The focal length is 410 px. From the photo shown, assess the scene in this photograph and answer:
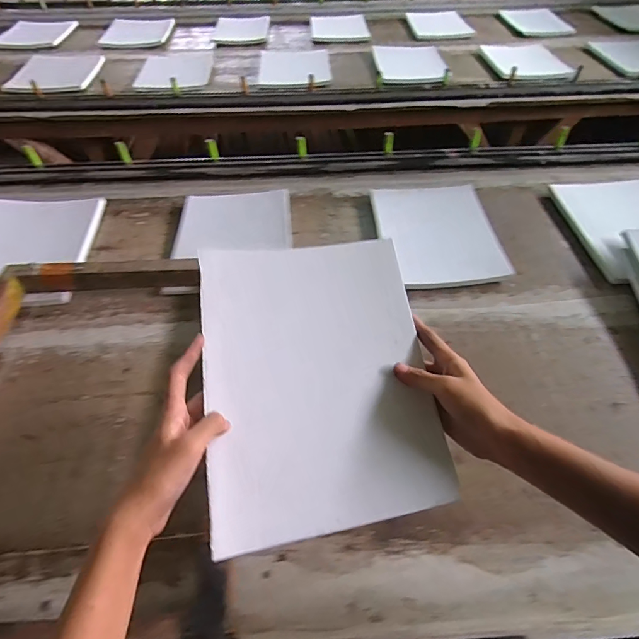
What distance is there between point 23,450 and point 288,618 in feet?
1.237

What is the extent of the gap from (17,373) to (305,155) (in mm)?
661

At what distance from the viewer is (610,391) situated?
57.2 centimetres

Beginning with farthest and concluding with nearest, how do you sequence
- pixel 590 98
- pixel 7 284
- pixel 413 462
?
pixel 590 98 → pixel 7 284 → pixel 413 462

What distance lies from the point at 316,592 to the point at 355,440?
0.607 feet

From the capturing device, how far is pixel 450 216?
781 mm

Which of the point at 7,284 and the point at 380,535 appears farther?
the point at 7,284

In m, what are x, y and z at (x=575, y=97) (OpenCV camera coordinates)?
(0.734, -0.636, 1.181)

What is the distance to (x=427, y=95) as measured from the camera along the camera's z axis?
3.863ft

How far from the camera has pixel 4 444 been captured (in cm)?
51.5

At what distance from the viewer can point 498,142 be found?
4.129 feet

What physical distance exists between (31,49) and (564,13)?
6.314 ft

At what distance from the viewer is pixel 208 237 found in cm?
74.4

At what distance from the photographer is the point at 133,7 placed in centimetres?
165.6

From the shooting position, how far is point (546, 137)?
3.966ft

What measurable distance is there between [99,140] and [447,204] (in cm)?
109.0

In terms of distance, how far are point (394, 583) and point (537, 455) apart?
216mm

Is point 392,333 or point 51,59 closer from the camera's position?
point 392,333

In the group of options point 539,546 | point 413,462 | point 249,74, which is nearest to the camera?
point 413,462

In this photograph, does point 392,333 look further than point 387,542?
No

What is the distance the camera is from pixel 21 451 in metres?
0.512

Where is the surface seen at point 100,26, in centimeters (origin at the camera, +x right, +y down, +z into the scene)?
(-84.1, -112.6, 158.2)

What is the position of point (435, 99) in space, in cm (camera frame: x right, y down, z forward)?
(33.0, -62.9, 117.6)
